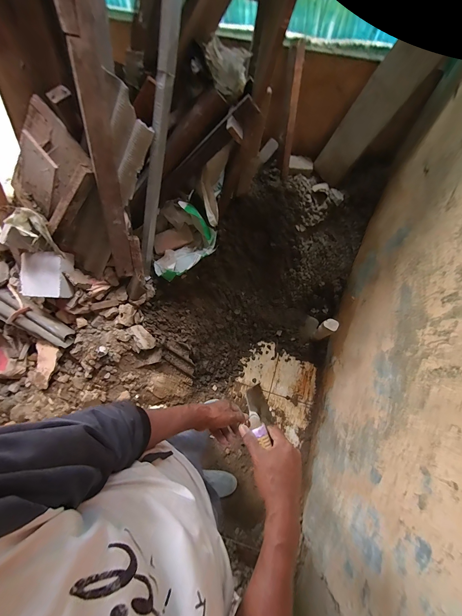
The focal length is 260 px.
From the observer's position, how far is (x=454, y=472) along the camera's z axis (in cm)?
47.4

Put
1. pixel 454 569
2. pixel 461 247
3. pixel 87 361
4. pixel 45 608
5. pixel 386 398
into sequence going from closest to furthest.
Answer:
pixel 45 608 < pixel 454 569 < pixel 461 247 < pixel 386 398 < pixel 87 361

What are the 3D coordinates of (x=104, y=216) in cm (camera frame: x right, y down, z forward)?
(-46.7, -34.0, 95.6)

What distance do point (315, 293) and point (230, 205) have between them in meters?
0.643

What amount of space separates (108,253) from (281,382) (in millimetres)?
1037

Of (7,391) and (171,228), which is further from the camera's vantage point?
(7,391)

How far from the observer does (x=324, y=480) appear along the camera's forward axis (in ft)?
3.302

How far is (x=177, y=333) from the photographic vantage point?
1.254 m

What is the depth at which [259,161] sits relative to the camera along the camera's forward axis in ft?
3.725

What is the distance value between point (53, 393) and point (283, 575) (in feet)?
4.362

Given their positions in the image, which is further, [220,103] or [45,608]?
[220,103]

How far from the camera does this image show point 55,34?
806 millimetres

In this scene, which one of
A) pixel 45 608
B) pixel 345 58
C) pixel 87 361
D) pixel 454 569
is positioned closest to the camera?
pixel 45 608

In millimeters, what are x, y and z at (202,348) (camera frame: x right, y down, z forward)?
(-146, 208, 1309)

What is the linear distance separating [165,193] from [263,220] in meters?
0.438

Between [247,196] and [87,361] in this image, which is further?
[87,361]

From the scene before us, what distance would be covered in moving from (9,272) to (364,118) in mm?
1645

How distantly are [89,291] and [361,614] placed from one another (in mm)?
1345

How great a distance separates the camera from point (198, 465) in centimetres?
59.8

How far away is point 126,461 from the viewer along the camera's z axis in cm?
38.5

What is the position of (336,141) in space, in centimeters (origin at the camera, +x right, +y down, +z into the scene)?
(43.9, -69.3, 107.5)

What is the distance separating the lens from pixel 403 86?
82.6 cm

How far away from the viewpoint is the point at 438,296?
62.8 cm
